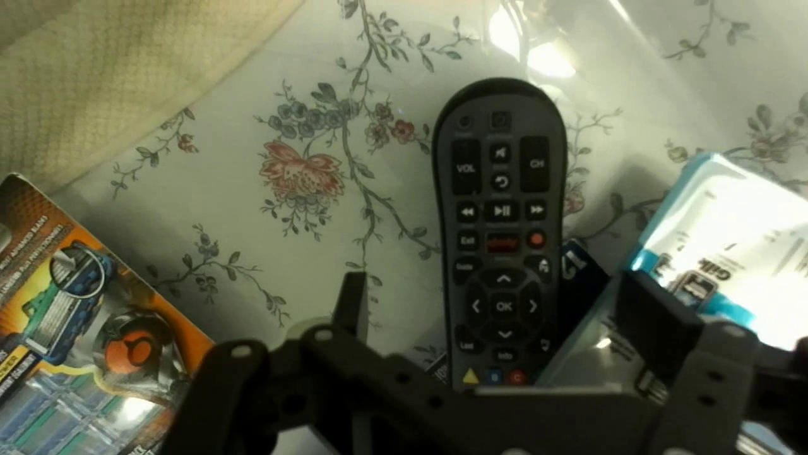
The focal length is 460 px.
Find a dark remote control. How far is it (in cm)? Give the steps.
Pixel: (500, 133)
Endpoints: (441, 237), (560, 227)
Size in pixels = √((560 − 441)² + (237 − 227)²) = 119 px
Actual size ≈ 4.7 cm
Distance = focal length × actual size / size in pixels = 460 × 4.7 / 119 = 18.2 cm
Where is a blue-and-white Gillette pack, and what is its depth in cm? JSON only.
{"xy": [722, 245], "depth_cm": 15.5}
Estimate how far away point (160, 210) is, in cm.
22.0
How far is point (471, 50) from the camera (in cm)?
19.3
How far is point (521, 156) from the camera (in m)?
0.177
